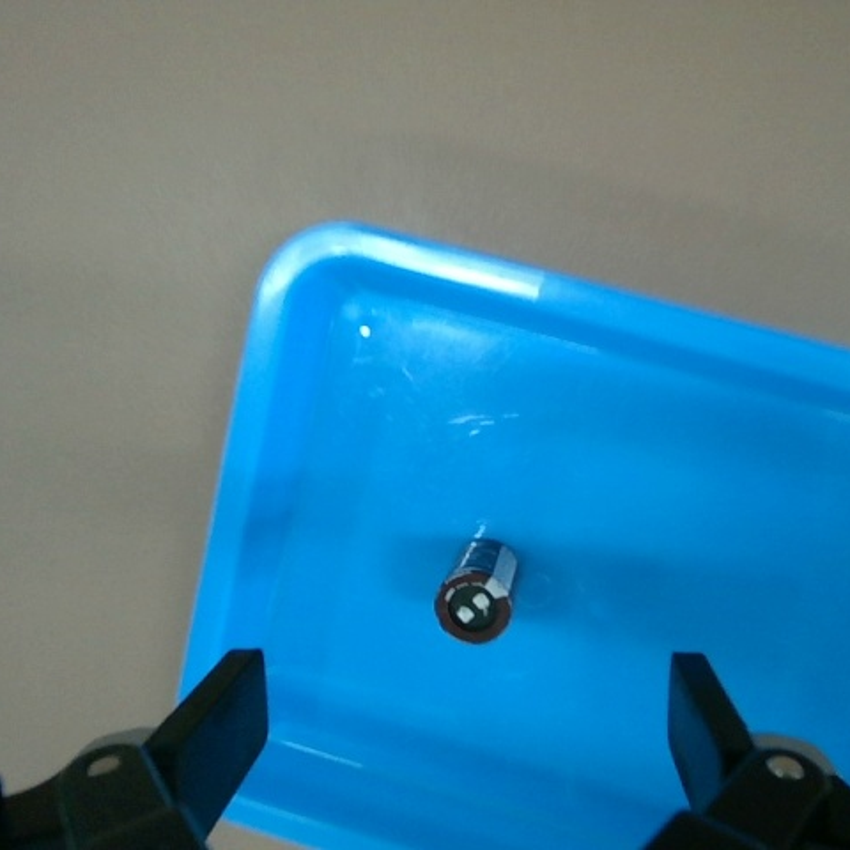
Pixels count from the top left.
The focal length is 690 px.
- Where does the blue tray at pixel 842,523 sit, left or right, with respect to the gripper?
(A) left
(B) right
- (B)
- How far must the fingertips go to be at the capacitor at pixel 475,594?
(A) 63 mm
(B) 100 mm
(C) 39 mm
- (B)
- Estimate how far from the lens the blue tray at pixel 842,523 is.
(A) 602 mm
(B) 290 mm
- (B)
